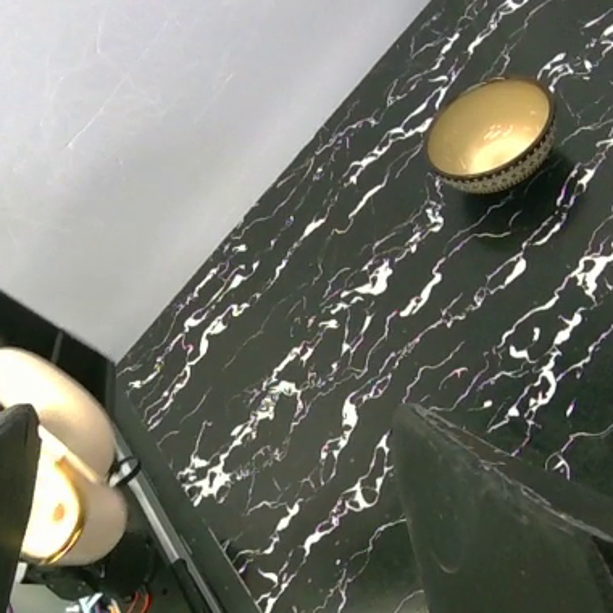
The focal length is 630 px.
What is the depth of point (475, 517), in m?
0.099
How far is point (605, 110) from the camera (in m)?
0.553
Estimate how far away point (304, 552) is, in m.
0.540
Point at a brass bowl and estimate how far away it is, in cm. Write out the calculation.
Location: (491, 136)
Opposite edges: (426, 135), (554, 135)
Apparent span = 554 - 426 = 128 px
Actual span ≈ 11.2 cm
Distance = focal length · actual span / apparent span = 630 · 11.2 / 128 = 55.1 cm
